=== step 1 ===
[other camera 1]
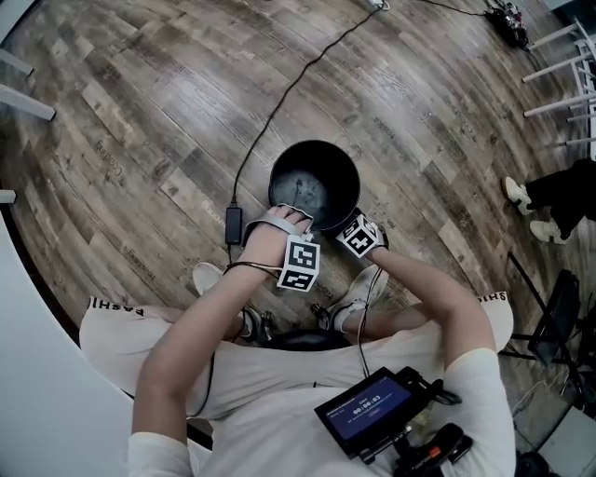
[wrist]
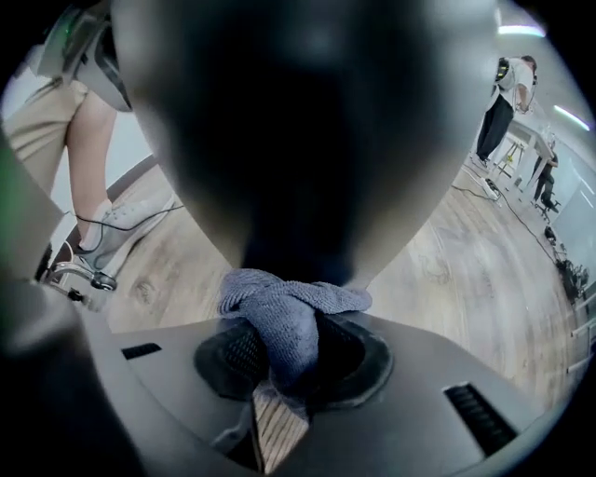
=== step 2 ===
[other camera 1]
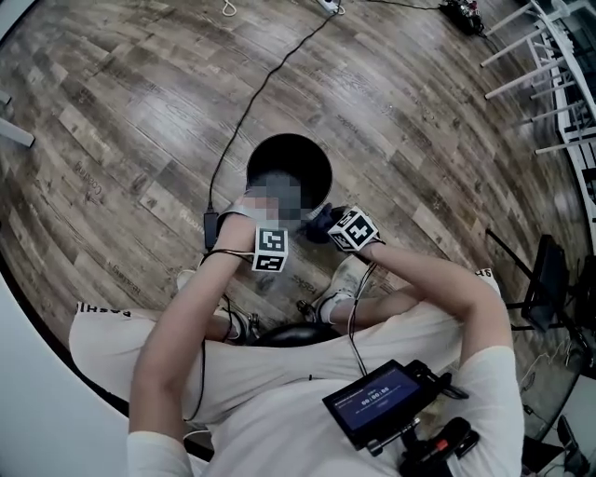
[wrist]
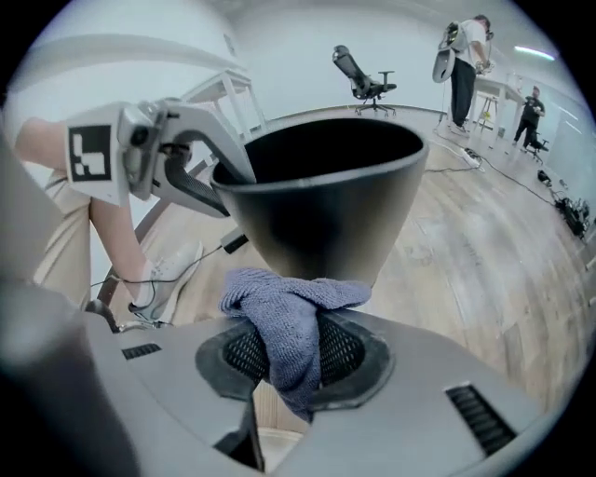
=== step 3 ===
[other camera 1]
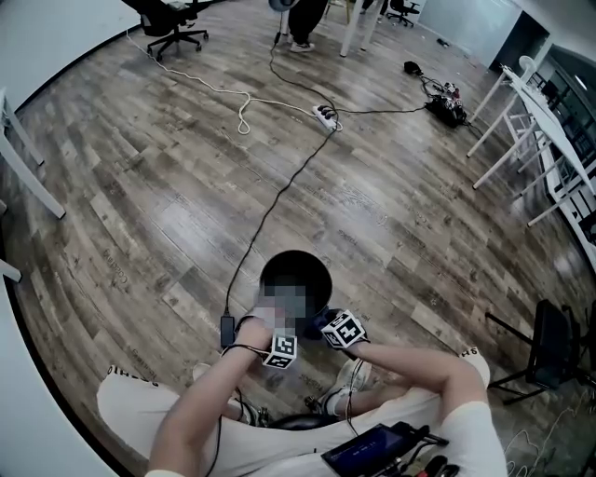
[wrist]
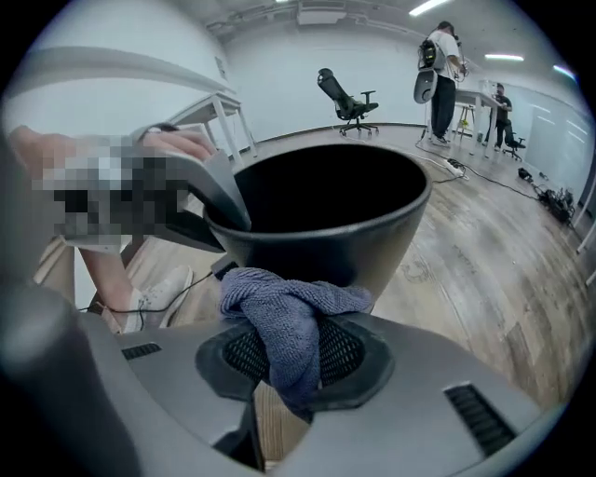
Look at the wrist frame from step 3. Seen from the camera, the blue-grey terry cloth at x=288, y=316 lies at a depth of 0.070 metres.
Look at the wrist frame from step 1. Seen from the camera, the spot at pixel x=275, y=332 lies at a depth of 0.065 metres.
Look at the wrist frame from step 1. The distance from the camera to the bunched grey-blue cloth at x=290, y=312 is 0.069 metres.
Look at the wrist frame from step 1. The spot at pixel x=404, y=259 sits 0.197 metres from the camera.
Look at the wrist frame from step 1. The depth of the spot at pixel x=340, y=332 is 0.064 metres.
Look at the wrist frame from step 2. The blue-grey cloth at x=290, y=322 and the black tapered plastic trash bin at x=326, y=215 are 0.063 metres apart.
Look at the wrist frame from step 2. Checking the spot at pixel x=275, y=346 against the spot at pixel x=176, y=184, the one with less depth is the spot at pixel x=275, y=346.
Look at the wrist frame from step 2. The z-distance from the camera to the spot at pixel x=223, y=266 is 0.372 metres.
